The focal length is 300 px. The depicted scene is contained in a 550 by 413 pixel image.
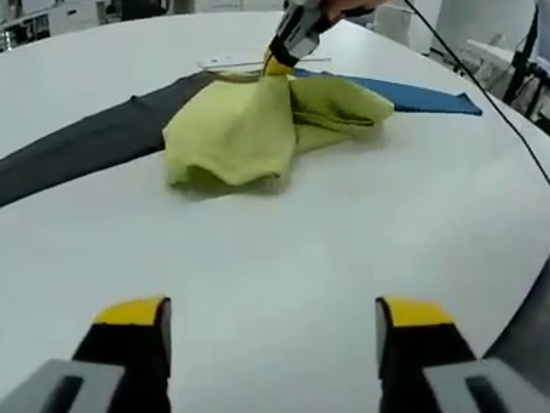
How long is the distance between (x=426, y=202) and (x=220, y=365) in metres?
0.26

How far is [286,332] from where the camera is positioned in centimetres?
19.3

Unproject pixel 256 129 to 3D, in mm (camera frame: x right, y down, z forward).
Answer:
(-22, -91, 349)

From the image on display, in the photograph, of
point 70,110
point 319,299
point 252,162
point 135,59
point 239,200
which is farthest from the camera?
point 135,59

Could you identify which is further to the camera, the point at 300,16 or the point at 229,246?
the point at 300,16

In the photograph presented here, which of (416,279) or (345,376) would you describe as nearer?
(345,376)

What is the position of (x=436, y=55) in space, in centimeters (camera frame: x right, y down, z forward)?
(278.1, -249.3, 411.5)

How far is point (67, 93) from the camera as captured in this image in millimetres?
401

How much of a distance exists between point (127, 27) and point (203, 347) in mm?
948

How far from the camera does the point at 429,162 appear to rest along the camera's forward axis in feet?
1.17

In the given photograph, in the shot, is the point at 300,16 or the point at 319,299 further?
the point at 300,16

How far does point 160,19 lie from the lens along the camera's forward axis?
2.717 ft

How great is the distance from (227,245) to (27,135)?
33.9cm

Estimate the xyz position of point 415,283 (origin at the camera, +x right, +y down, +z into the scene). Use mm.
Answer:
(116, 67, 227)

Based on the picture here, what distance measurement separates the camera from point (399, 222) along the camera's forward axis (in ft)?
0.91

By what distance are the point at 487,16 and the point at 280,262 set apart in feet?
18.10

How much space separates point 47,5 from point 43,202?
2344 mm

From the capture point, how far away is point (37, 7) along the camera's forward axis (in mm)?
1321

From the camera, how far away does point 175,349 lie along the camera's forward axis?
0.17m

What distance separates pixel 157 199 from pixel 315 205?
146mm

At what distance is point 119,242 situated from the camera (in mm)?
225

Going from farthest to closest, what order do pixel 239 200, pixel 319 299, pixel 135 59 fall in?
pixel 135 59
pixel 239 200
pixel 319 299

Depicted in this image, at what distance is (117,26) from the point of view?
75.0cm
